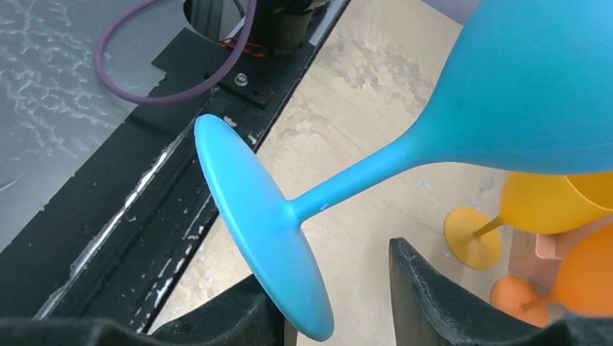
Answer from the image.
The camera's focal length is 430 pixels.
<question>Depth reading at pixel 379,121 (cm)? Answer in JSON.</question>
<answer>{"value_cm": 50.6}</answer>
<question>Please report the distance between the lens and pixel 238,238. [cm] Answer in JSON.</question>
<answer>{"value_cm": 9.5}</answer>
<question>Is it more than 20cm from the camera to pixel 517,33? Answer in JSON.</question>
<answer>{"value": false}</answer>
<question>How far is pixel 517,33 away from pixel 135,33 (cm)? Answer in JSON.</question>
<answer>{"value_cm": 43.2}</answer>
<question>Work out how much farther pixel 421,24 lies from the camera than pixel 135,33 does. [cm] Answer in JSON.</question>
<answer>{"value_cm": 18.0}</answer>
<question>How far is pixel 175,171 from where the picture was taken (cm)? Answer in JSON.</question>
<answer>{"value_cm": 39.2}</answer>
